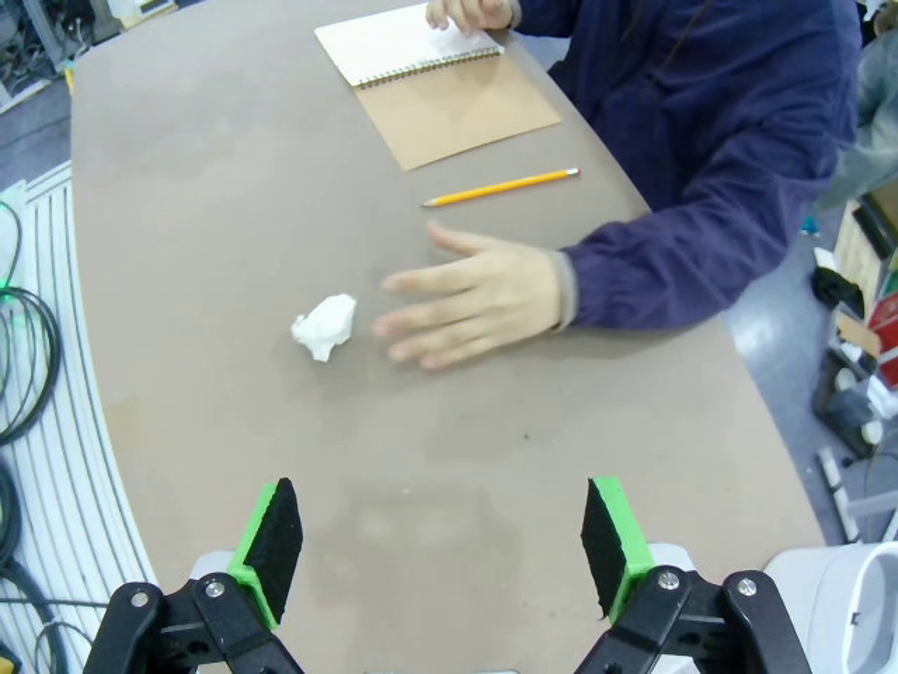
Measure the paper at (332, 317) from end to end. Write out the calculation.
Actual size ≈ 5.7 cm
Edge pixels: (305, 346), (352, 298)
Apparent size = √((352 − 305)² + (346 − 298)²) = 67 px
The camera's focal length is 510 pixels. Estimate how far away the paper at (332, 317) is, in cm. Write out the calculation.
Depth = focal length × actual size ÷ apparent size = 510 × 5.7 ÷ 67 = 43.4 cm
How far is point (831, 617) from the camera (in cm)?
28.2
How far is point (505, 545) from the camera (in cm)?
39.4
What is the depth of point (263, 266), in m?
0.45
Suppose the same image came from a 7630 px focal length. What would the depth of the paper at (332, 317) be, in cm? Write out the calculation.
Depth = focal length × actual size ÷ apparent size = 7630 × 5.7 ÷ 67 = 649.1 cm
